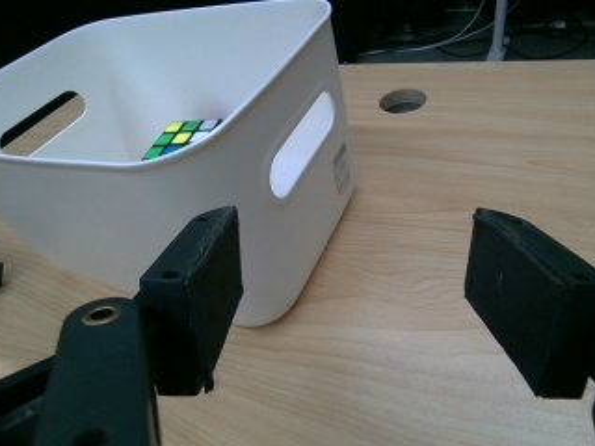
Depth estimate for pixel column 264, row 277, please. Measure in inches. 9.2 in.
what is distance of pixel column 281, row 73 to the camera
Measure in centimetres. 19.9 cm.
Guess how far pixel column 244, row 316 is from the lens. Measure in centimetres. 25.3 cm.
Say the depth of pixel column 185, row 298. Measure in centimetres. 7.0 cm.
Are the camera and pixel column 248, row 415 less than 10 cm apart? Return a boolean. False
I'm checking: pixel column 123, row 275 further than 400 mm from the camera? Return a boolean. False
